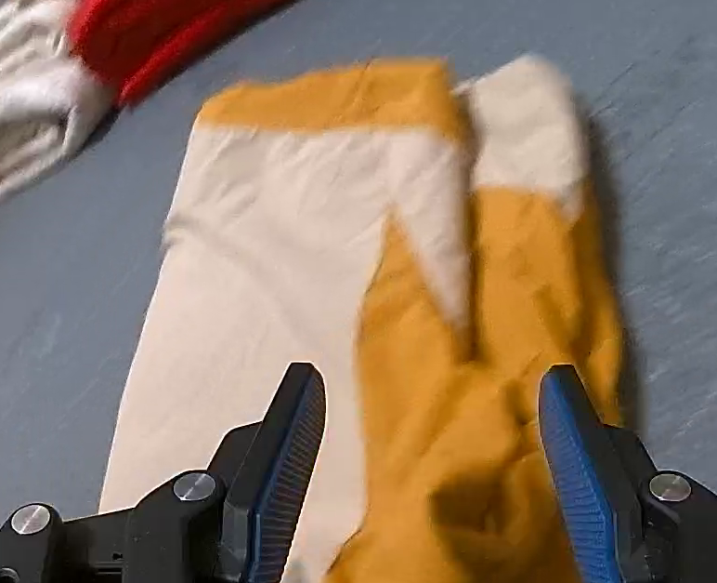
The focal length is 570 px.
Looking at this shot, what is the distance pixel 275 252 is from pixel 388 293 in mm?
96

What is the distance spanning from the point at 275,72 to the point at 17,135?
732 mm

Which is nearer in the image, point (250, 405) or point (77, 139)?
point (250, 405)

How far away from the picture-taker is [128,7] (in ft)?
2.67

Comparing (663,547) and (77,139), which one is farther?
(77,139)

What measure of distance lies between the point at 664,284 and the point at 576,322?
0.09 metres

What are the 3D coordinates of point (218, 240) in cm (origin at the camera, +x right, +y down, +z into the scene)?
(-9.0, -3.1, 36.4)

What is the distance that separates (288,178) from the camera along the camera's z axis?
349mm

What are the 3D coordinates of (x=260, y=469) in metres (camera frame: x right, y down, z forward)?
(-0.017, 0.030, 0.092)

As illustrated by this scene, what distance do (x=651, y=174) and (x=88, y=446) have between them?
53.1cm

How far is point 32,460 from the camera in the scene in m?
0.55

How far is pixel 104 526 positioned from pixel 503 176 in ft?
0.83

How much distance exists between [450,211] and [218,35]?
793mm

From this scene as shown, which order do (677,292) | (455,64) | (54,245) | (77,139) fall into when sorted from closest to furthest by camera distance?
(677,292) → (455,64) → (54,245) → (77,139)

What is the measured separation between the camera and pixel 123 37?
0.87m

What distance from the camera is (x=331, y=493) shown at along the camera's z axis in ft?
0.78

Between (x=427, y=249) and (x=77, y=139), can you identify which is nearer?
(x=427, y=249)

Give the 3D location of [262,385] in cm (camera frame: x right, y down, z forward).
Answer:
(-4.9, 4.8, 28.8)

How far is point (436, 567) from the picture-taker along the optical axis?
165 mm

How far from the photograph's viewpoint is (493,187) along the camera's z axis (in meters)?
0.28

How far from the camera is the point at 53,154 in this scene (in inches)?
42.18

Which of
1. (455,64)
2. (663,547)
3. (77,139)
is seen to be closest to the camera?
(663,547)

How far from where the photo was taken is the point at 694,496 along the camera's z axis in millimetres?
72
